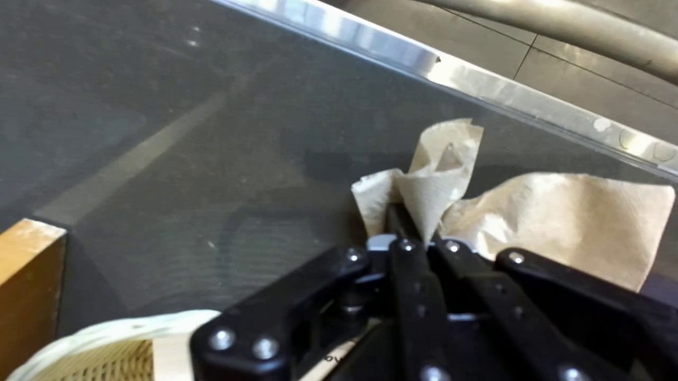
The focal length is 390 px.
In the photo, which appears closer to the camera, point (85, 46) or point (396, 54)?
point (85, 46)

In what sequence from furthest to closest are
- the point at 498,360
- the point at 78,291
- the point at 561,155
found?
the point at 78,291
the point at 561,155
the point at 498,360

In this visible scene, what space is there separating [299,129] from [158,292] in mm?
114

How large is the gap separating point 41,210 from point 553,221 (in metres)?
0.228

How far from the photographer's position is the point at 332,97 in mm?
164

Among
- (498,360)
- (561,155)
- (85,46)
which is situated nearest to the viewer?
(498,360)

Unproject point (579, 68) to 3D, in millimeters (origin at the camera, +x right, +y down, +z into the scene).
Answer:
(629, -321, 1019)

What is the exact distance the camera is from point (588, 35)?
0.238 m

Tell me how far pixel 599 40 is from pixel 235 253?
0.250 meters

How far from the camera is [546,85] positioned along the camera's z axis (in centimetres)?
103.2

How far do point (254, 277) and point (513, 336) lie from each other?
0.142m

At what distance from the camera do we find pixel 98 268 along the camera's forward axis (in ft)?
0.633

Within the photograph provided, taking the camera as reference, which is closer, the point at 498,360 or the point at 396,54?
the point at 498,360

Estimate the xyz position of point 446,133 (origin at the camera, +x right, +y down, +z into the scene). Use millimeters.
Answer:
(40, -22, 147)

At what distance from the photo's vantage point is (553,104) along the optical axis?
21.2 cm

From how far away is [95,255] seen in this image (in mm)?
190

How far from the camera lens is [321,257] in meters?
0.118

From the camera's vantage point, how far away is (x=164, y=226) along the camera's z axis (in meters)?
0.185

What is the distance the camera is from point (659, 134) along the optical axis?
1.091 meters

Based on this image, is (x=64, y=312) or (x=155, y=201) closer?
(x=155, y=201)

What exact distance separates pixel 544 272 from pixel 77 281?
21.0 cm

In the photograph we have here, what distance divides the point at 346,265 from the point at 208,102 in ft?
0.312

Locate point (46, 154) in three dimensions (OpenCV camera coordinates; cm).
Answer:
(-12.8, -1.6, 16.9)
